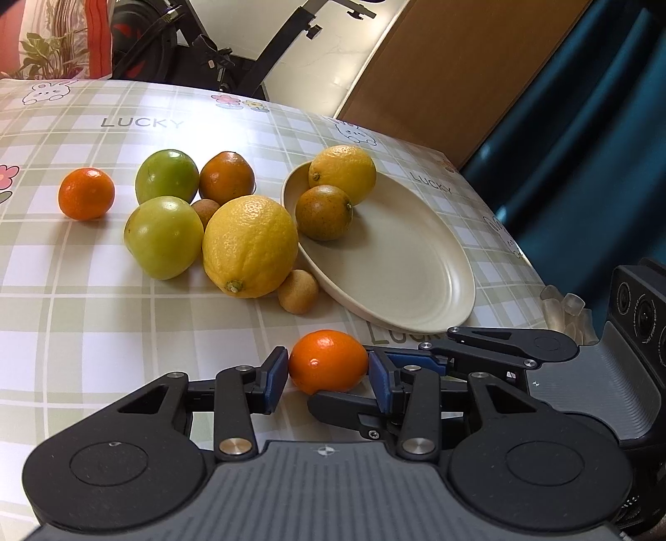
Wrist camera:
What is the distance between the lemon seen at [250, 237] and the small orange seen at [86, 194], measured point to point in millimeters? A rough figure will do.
115 millimetres.
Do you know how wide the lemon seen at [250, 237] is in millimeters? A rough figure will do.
53 millimetres.
